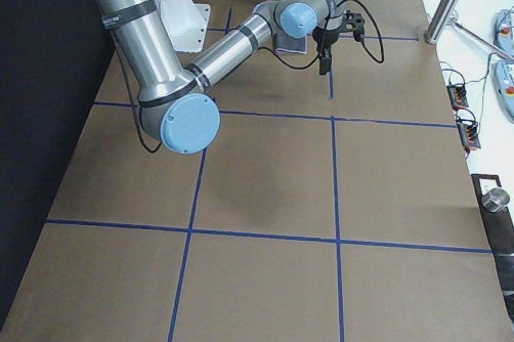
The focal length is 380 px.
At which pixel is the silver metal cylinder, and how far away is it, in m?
(496, 200), 1.085 m
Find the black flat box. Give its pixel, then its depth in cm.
(499, 227), 106.5 cm
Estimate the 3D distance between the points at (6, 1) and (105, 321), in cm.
80.4
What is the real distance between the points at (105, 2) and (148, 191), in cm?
61.6
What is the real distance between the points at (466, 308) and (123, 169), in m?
0.98
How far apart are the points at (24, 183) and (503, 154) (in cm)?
151.0
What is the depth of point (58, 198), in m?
1.07
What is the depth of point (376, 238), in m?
1.01
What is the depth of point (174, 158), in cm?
115.2
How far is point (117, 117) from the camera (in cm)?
123.4
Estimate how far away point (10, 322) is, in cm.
89.5
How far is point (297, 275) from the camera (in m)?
0.95
